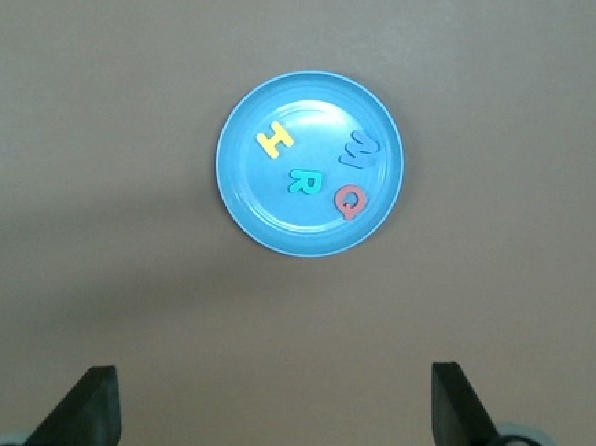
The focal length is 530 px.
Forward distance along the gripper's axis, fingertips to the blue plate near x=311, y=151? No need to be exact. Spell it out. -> four hundred twenty-three millimetres
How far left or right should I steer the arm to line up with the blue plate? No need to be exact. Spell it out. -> fourteen millimetres to the right
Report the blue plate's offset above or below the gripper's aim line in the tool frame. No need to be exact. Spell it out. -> forty millimetres up
